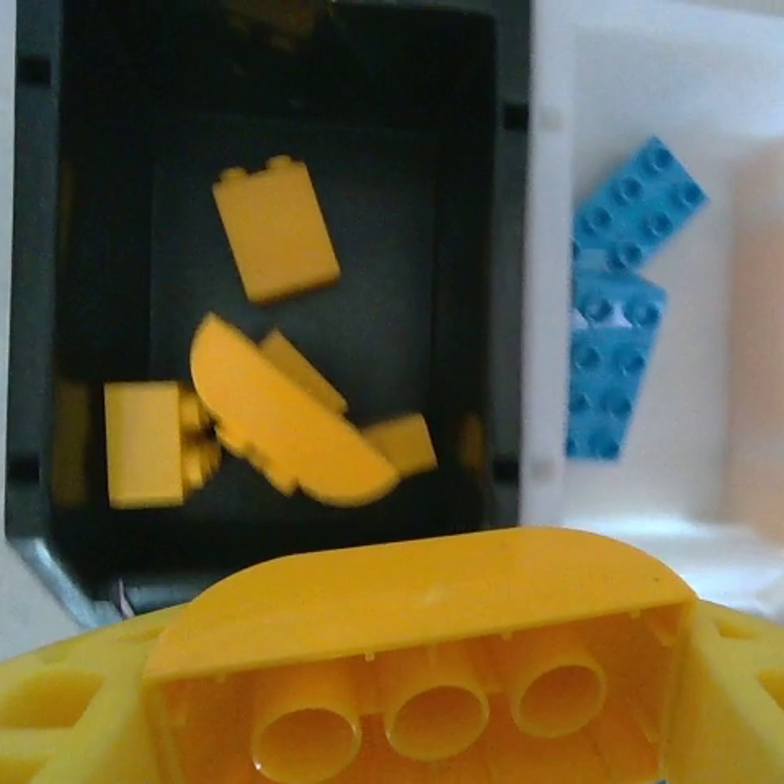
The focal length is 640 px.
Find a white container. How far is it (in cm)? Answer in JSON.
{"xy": [761, 477], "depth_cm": 24.2}
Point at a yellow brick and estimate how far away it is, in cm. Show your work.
Position in the image: (268, 208)
Edge pixels: (257, 174), (296, 292)
Span in the image = √((296 − 257)² + (292 − 174)²) = 124 px
Physical span ≈ 4.0 cm
Distance = focal length × physical span / span in the image = 640 × 4.0 / 124 = 20.6 cm
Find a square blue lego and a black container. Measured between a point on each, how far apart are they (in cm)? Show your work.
Square blue lego: at (650, 196), depth ≈ 22.7 cm
Black container: at (146, 97), depth ≈ 20.5 cm
Gap across the image ≈ 17.2 cm
Depth gap = 22.7 − 20.5 = 2.2 cm
Distance = √(gap across the image² + depth gap²) = √(17.2² + 2.2²) = 17.3 cm
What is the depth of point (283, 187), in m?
0.210
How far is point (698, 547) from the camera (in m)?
0.226
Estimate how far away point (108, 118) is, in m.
0.173
